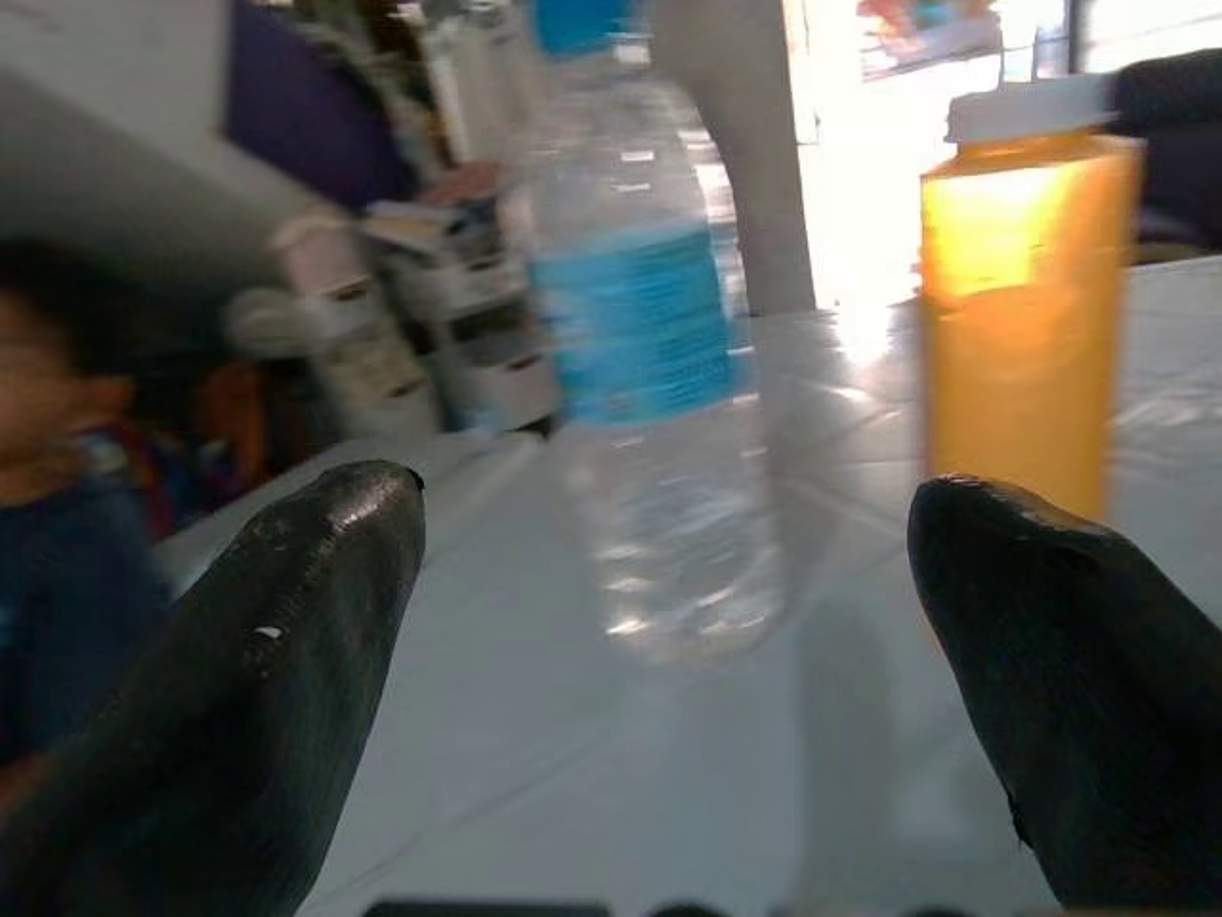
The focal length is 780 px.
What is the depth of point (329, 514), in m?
0.075
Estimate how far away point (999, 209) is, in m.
0.186
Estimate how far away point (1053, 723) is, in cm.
7.0
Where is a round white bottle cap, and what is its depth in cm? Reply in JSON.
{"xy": [1045, 106], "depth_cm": 18.2}
